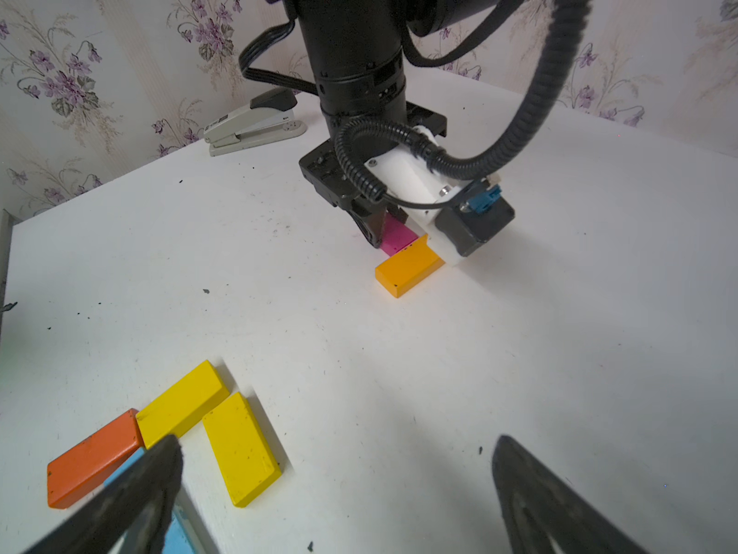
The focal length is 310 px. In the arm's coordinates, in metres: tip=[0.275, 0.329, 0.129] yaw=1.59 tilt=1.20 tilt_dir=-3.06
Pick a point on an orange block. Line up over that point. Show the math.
Orange block: pixel (83, 468)
Spot straight below the gripper: (361, 510)
Gap right in the image ≈ -0.187 m
Gap up in the image ≈ 0.023 m
Image right, in the arm's axes = (cos(yaw), sin(yaw)) = (cos(1.59), sin(1.59)) = (-0.019, 1.000)
Image up, in the arm's axes = (-sin(yaw), cos(yaw)) = (-1.000, -0.019)
Move = gap right · image right + gap up · image up = -0.187 · (-0.019, 1.000) + 0.023 · (-1.000, -0.019) = (-0.019, -0.187) m
Goal = tip + move = (0.275, 0.329) + (-0.019, -0.187) = (0.256, 0.142) m
Distance to move = √((-0.019)² + (-0.187)²) = 0.188 m
Lined up already (within 0.02 m)? 0.188 ≥ 0.02, so no
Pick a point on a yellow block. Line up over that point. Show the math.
Yellow block: pixel (246, 460)
Spot straight below the gripper: (361, 510)
Gap right in the image ≈ -0.071 m
Gap up in the image ≈ 0.024 m
Image right, in the arm's axes = (cos(yaw), sin(yaw)) = (cos(1.59), sin(1.59)) = (-0.019, 1.000)
Image up, in the arm's axes = (-sin(yaw), cos(yaw)) = (-1.000, -0.019)
Move = gap right · image right + gap up · image up = -0.071 · (-0.019, 1.000) + 0.024 · (-1.000, -0.019) = (-0.023, -0.071) m
Goal = tip + move = (0.275, 0.329) + (-0.023, -0.071) = (0.252, 0.258) m
Distance to move = √((-0.023)² + (-0.071)²) = 0.075 m
Lined up already (within 0.02 m)? 0.075 ≥ 0.02, so no
